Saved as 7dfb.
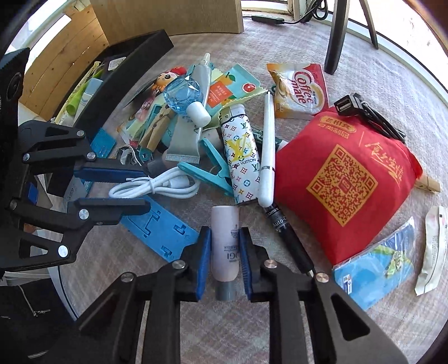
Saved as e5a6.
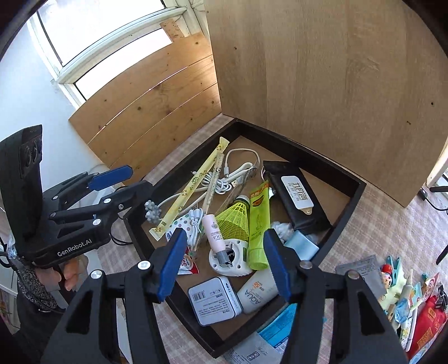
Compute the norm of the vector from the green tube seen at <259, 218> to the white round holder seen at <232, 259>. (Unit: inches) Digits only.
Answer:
2.8
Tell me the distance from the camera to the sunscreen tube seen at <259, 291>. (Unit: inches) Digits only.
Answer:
7.8
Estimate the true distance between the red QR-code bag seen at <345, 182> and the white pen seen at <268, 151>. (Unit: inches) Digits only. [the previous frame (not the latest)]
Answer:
2.2
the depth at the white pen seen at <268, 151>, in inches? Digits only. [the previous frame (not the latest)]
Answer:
4.5
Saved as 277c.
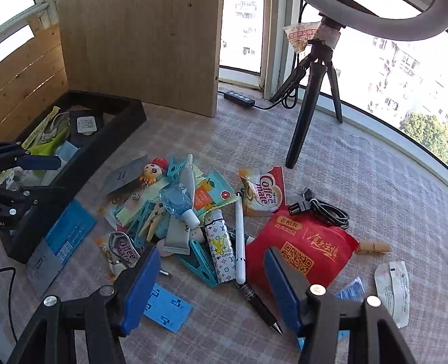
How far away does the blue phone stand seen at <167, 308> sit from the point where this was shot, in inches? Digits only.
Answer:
7.0
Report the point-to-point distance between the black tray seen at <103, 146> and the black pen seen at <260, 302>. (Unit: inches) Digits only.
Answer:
12.8
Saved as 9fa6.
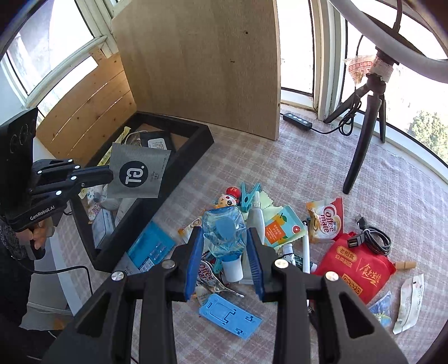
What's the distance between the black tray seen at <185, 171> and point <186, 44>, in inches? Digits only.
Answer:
10.8
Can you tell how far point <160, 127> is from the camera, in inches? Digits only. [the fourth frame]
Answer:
17.2
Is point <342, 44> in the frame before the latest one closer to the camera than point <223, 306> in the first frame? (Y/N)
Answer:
N
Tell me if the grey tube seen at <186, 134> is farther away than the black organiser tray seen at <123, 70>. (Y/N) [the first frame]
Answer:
N
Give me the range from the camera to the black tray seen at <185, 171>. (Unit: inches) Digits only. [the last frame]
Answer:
12.9
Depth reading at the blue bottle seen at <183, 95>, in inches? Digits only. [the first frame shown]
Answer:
4.8
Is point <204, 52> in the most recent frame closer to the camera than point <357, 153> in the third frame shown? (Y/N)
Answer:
Y
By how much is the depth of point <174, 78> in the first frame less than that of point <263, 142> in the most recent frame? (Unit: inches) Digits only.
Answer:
6.6
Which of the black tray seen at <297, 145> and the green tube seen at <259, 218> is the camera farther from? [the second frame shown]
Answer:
black tray
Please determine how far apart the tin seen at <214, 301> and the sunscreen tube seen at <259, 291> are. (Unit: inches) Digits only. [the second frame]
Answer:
2.5
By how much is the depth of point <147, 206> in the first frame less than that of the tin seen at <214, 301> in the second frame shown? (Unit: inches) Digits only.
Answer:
3.6
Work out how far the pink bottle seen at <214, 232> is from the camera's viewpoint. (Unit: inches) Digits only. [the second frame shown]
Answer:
9.4
